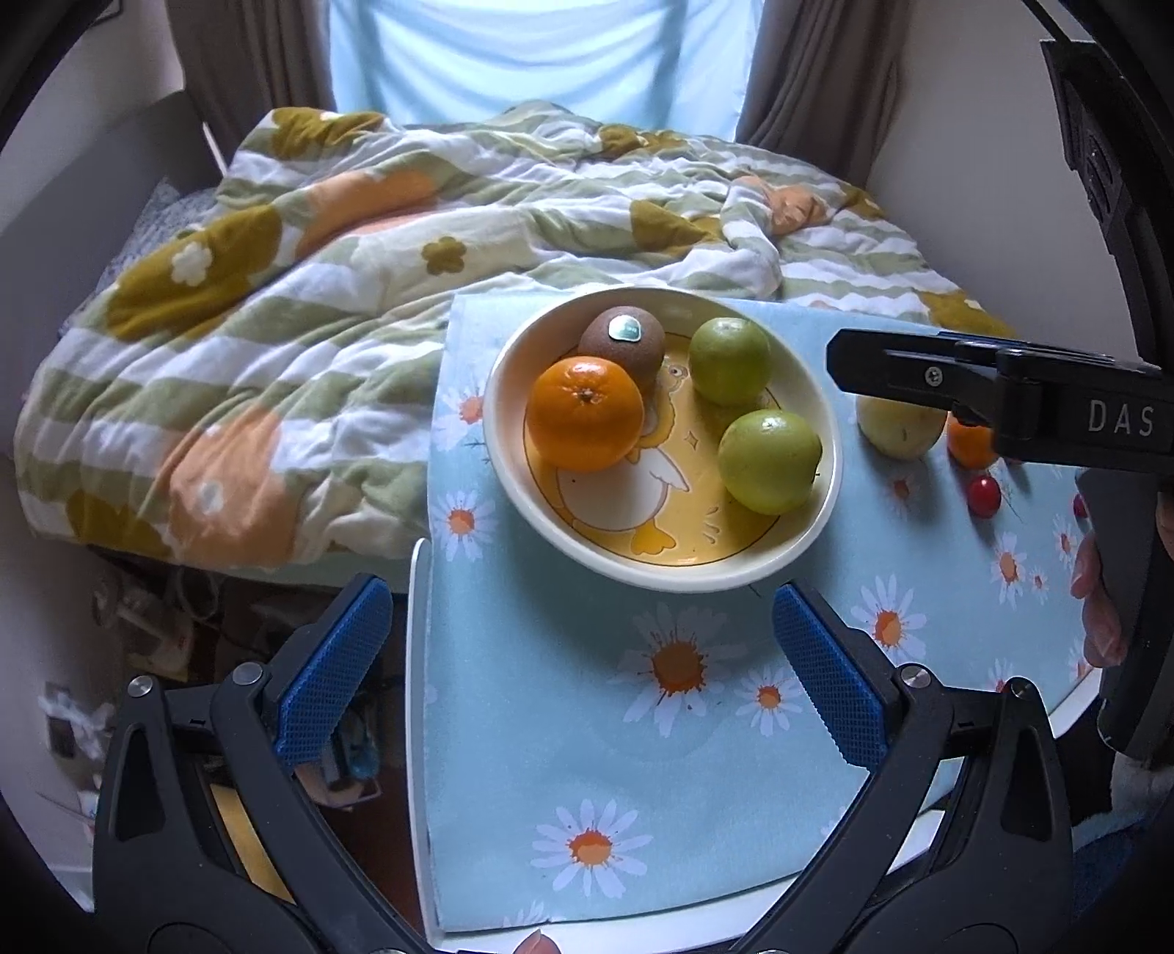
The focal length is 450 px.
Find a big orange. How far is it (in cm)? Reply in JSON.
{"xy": [585, 412], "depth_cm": 20.5}
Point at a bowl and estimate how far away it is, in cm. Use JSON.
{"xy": [654, 521], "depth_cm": 22.8}
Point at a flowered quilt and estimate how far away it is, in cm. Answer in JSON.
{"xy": [234, 405], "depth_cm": 47.4}
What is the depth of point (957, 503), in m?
0.251
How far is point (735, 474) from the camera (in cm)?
21.3
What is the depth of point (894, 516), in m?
0.243
